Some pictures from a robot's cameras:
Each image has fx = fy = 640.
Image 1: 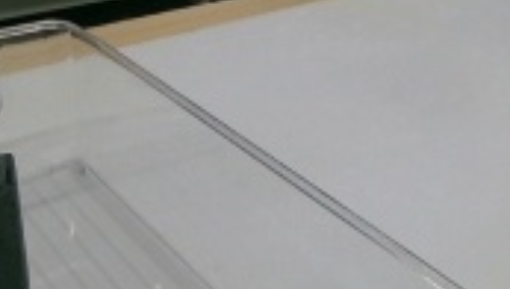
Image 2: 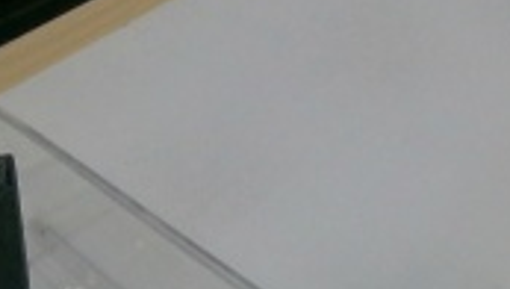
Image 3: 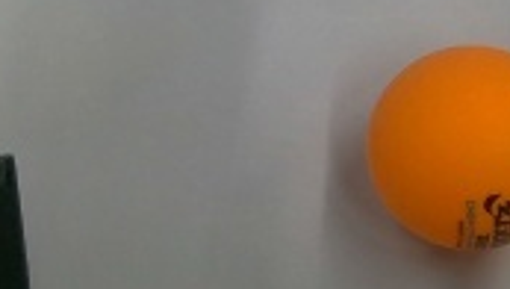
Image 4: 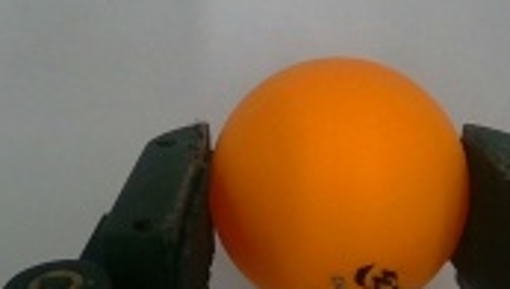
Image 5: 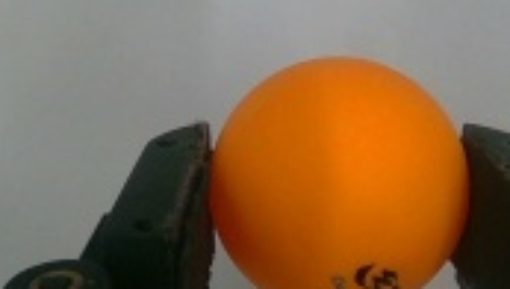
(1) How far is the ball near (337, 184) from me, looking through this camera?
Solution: 7.3cm
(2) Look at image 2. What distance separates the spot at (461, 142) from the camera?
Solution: 34.1cm
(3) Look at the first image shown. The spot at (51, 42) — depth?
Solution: 28.9cm
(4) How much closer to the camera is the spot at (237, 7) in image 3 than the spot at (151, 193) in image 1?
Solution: 10.6cm
